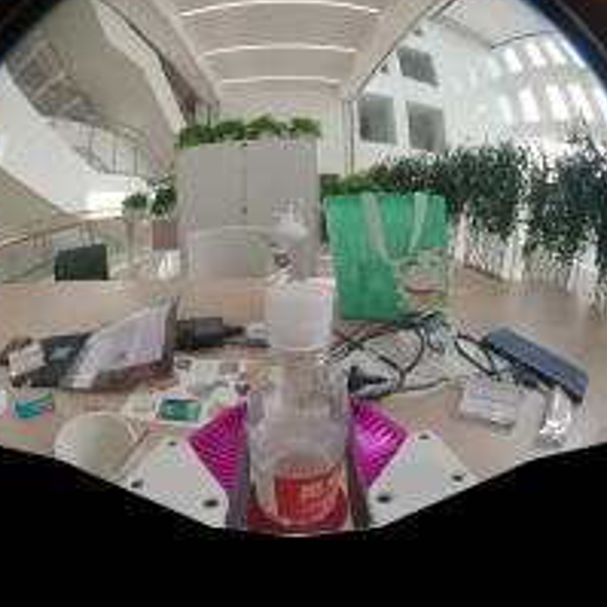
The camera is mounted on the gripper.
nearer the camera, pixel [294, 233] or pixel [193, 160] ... Pixel [294, 233].
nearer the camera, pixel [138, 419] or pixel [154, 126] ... Pixel [138, 419].
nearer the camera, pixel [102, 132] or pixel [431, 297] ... Pixel [431, 297].
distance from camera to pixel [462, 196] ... 2.46 meters.
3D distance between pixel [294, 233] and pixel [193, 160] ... 2.57 meters.
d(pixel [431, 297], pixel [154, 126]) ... 6.08 meters.
